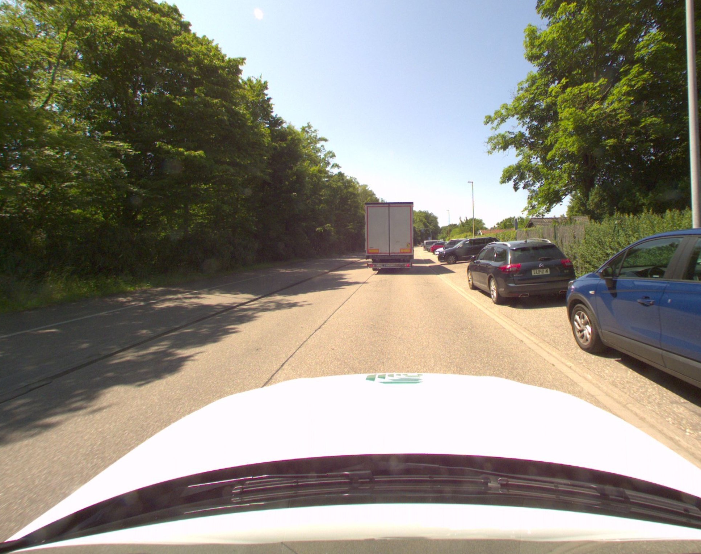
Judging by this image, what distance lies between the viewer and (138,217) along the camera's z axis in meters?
17.8

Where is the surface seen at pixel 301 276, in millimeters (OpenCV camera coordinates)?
(-2466, -95, 19043)

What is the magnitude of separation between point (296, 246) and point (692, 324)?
3225 cm

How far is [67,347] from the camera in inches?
260

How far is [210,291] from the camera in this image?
13.4 m

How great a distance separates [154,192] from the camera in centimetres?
1507

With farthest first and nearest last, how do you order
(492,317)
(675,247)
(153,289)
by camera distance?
(153,289)
(492,317)
(675,247)

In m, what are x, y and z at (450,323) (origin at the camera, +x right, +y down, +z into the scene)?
(1.92, 0.86, 6.56)

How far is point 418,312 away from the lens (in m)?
7.78

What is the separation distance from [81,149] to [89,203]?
5944mm

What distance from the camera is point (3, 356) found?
6.13m

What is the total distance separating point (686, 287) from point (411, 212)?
15253 mm

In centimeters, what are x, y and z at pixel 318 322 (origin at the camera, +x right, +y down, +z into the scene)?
(-61, 88, 738)

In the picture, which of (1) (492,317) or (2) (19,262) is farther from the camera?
(2) (19,262)

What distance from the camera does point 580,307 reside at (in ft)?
14.6

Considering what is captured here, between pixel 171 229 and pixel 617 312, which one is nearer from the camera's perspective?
pixel 617 312

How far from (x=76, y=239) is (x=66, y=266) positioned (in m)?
2.67

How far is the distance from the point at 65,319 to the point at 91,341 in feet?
8.51

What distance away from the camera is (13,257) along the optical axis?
12071 millimetres

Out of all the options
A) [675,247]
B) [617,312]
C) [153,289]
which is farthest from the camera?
[153,289]

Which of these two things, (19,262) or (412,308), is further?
(19,262)

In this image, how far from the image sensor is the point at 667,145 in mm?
15385

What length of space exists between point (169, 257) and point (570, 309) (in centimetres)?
1881
